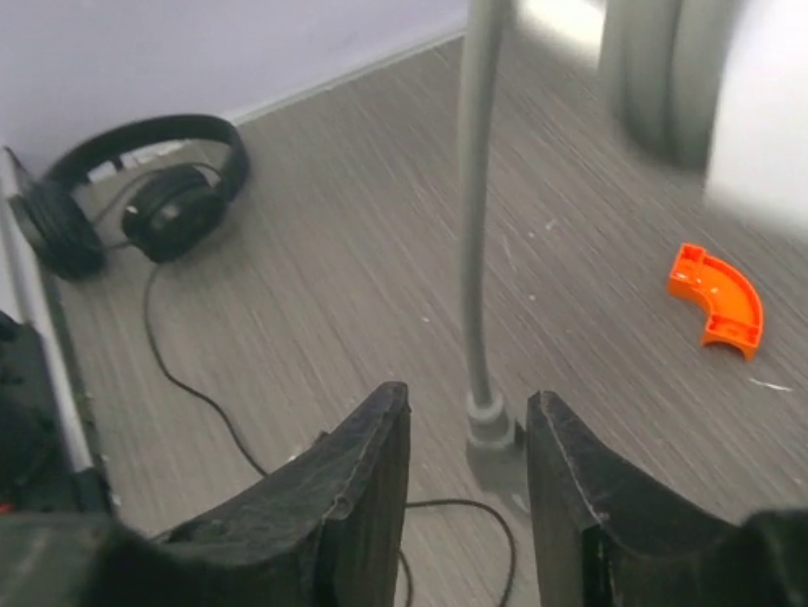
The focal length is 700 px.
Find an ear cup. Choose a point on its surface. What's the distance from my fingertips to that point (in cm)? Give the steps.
Where the fingertips would meet: at (463, 405), depth ≈ 14.9 cm
Ear cup: at (54, 223), depth ≈ 47.5 cm
Ahead = object depth - fingertip depth = 47.5 - 14.9 = 32.6 cm
Right of the fingertips ≈ -28.6 cm
Down from the fingertips ≈ -8.4 cm
Total distance = √(ahead² + right² + down²) = √(32.6² + (-28.6)² + (-8.4)²) = 44.2 cm
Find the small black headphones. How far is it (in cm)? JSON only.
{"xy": [174, 210], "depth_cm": 46.3}
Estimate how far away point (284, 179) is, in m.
0.560
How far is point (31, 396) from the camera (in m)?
0.441
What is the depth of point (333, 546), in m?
0.073
